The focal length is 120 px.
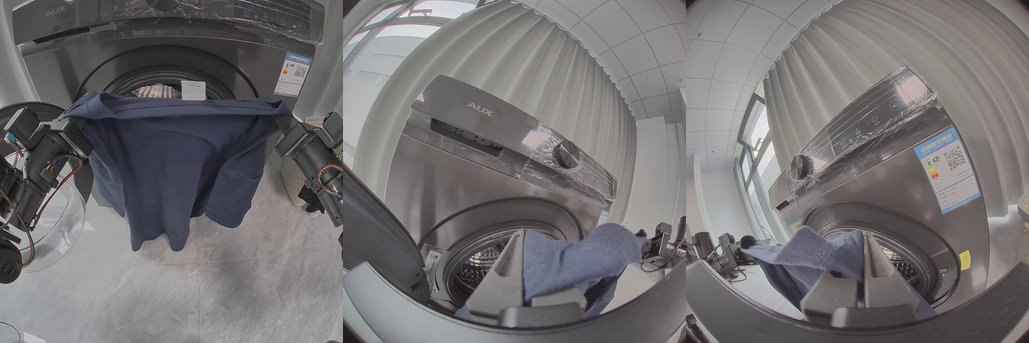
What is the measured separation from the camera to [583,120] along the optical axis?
96.5 centimetres

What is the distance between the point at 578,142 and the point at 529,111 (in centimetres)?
54.6

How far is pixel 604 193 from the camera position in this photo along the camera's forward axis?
0.920 ft

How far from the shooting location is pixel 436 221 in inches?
6.37

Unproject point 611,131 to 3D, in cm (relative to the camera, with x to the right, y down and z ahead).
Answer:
(127.1, -54.0, 118.4)

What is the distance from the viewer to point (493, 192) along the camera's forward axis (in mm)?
189

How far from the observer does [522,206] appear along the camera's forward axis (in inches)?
8.50

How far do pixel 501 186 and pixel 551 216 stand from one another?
0.455 ft

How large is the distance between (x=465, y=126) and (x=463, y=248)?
0.208 m

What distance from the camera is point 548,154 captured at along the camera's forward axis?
0.211m

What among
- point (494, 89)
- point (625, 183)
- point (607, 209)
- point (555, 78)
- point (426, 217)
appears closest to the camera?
point (426, 217)

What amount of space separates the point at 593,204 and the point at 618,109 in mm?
2044

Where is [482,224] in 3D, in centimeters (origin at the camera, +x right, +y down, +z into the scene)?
(-5.8, 9.3, 19.4)

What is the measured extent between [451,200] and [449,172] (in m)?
0.043

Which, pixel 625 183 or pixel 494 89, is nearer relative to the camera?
pixel 494 89

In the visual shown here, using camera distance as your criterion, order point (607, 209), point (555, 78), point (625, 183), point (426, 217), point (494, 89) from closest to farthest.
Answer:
point (426, 217) → point (607, 209) → point (494, 89) → point (555, 78) → point (625, 183)

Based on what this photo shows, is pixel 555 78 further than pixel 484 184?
Yes

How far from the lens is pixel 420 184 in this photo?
5.95 inches

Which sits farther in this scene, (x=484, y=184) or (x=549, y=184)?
(x=549, y=184)

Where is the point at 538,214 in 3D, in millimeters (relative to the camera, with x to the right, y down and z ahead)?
(48, 88, 229)

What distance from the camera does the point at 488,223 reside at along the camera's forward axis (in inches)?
7.78

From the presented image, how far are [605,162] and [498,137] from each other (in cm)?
146.9

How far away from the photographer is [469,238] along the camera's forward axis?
0.186m
